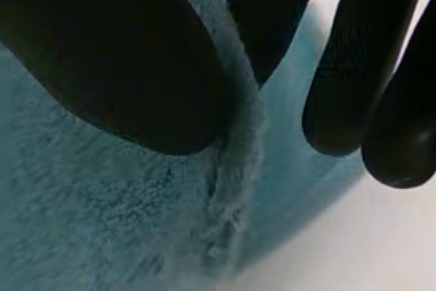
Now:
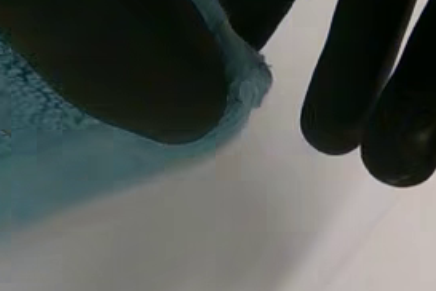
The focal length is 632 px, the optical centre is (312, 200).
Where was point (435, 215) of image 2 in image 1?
out of view
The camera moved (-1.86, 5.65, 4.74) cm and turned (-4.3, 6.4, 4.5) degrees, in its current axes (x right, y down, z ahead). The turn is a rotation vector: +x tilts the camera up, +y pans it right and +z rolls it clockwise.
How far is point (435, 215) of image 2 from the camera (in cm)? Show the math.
In image 1: out of view, so can't triangulate
Depth ≈ 33.9 cm
